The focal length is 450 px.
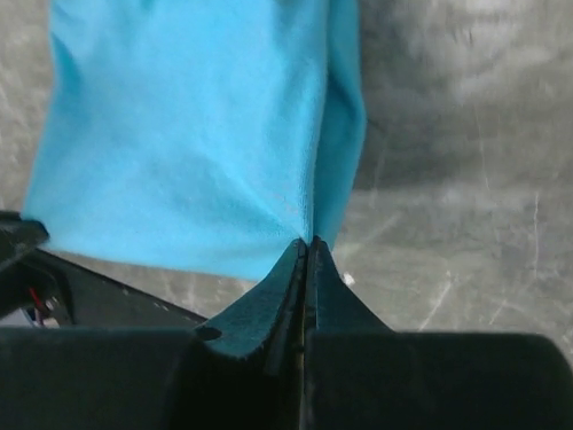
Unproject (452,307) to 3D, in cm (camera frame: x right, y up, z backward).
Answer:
(7.9, -4.4, -21.1)

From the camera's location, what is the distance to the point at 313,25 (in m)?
0.170

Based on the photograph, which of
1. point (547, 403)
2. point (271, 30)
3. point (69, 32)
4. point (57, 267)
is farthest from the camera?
point (57, 267)

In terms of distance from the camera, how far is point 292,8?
0.173m

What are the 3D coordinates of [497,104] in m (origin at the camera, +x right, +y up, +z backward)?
(0.078, 0.041, -0.159)

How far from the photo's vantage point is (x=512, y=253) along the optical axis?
18.1 cm

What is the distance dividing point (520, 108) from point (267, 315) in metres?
0.126

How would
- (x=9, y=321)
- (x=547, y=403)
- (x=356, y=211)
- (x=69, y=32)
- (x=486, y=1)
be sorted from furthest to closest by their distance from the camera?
1. (x=9, y=321)
2. (x=69, y=32)
3. (x=356, y=211)
4. (x=486, y=1)
5. (x=547, y=403)

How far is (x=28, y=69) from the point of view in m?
0.352

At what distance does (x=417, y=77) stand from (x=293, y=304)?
0.393 feet

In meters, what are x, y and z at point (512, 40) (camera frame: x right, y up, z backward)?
(0.078, 0.060, -0.147)

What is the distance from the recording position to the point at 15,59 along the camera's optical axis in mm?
356

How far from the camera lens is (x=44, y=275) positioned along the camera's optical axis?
1.651 feet

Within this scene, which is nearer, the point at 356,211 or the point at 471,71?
the point at 471,71

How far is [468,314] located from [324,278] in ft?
0.432

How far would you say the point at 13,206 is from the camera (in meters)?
0.487

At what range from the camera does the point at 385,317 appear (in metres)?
0.239

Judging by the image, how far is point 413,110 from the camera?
18.0 centimetres

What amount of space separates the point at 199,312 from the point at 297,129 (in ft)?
0.724

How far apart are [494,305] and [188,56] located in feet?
0.618

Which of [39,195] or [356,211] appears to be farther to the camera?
[39,195]

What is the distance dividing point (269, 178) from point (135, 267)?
0.789 feet

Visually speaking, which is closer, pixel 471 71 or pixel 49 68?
pixel 471 71
